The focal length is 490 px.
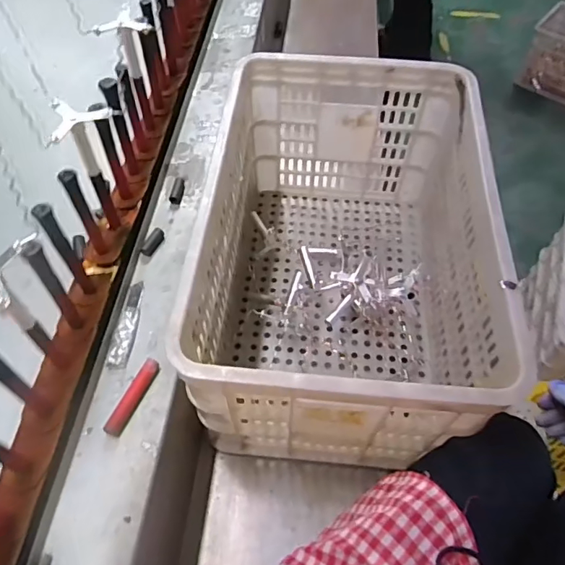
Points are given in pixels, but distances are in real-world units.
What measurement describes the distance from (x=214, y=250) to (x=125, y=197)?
186 mm

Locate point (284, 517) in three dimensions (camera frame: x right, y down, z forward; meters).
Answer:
(0.002, 0.321, 0.664)

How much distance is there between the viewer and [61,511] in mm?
489

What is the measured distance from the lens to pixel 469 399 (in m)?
0.442

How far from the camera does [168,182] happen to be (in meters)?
0.756

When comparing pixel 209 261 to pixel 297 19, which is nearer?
pixel 209 261

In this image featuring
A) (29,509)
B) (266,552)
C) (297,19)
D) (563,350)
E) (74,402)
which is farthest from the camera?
(297,19)

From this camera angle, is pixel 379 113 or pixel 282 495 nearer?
pixel 282 495

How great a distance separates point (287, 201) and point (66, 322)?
527 millimetres

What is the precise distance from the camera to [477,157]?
25.02 inches

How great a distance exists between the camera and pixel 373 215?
0.957 meters

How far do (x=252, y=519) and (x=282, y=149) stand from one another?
61.9 cm

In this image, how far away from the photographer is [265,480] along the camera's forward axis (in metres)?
0.689

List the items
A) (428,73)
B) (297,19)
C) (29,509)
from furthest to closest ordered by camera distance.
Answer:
(297,19)
(428,73)
(29,509)

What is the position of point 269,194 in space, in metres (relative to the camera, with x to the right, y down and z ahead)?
(-0.028, -0.181, 1.005)

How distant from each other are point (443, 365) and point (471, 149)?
0.307 meters

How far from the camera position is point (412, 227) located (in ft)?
3.090

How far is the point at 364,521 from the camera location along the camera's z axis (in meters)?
0.500

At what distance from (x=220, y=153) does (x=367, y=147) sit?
0.358 metres

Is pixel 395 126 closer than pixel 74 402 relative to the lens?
No

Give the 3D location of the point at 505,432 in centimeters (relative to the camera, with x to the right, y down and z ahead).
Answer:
(26.5, 17.8, 57.8)

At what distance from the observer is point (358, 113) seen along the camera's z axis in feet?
2.727

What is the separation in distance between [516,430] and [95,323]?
0.518 meters
